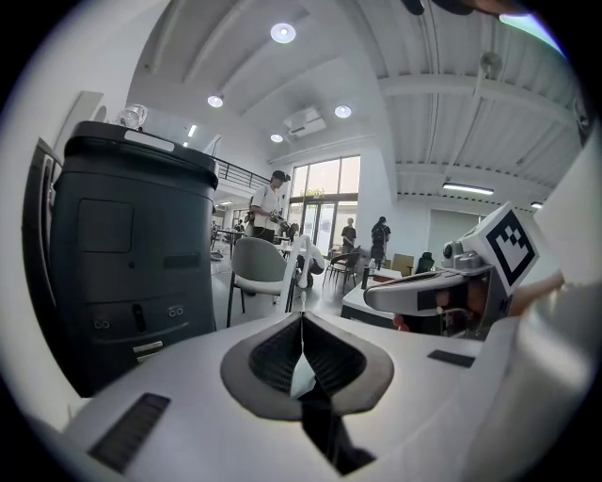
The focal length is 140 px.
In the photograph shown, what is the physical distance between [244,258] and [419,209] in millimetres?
4998

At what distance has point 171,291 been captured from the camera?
32.7 centimetres

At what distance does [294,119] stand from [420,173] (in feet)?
15.18

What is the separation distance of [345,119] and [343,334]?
5984 millimetres

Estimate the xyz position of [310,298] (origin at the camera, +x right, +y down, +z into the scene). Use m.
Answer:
(0.176, 0.885, 2.111)

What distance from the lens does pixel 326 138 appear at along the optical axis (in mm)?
4735

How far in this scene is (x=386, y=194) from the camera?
4.07 meters

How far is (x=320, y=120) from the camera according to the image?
4.11 metres

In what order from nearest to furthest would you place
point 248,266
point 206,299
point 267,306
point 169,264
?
point 169,264
point 206,299
point 248,266
point 267,306

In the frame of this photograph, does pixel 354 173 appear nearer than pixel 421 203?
No

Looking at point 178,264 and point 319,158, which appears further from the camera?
point 319,158

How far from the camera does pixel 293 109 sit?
3.89m

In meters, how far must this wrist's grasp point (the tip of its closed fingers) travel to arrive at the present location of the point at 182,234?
0.43

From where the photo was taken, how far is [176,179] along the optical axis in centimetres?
30.6

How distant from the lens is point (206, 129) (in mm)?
4007

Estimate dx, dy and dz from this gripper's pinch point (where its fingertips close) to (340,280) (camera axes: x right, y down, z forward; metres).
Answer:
(0.919, 0.820, 3.013)

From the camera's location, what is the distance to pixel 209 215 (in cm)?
45.6

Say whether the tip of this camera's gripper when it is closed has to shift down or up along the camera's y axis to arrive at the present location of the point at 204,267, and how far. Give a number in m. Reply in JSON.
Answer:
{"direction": "down", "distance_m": 0.037}

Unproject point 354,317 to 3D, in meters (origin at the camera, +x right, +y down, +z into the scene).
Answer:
(0.339, 0.472, 0.790)

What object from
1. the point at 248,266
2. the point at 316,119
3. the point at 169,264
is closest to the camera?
the point at 169,264

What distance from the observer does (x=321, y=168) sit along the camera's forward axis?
18.689 feet

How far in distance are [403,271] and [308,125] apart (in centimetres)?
610.1

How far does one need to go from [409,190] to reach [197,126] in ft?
25.27

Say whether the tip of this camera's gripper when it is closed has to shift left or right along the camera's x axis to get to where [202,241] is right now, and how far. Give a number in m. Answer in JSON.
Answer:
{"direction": "left", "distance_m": 0.333}

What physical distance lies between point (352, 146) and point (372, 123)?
372.3 centimetres

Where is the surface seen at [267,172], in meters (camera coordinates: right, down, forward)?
(-1.658, -3.605, 6.862)

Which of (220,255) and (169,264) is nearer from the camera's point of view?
(169,264)
